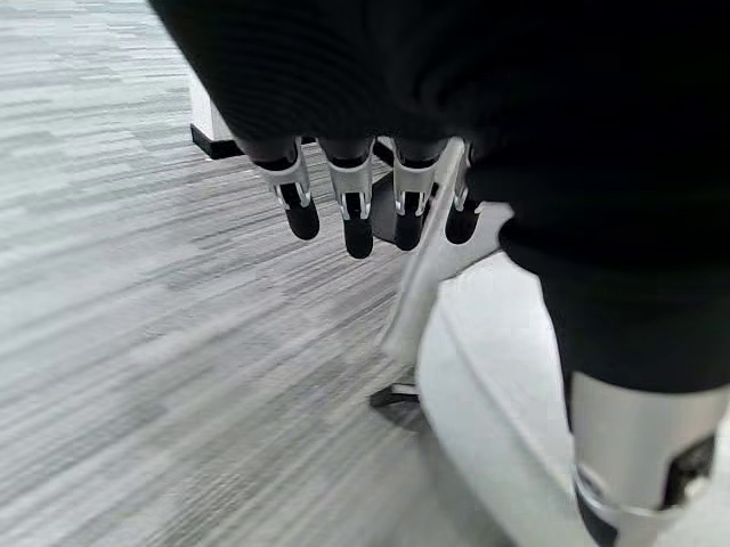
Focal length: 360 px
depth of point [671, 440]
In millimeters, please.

66 mm

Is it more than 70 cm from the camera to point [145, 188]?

yes

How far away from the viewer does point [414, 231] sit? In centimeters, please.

18.6 cm

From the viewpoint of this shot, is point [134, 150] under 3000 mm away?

yes

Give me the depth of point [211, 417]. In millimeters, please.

666 mm

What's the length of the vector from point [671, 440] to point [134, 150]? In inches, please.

63.4 in

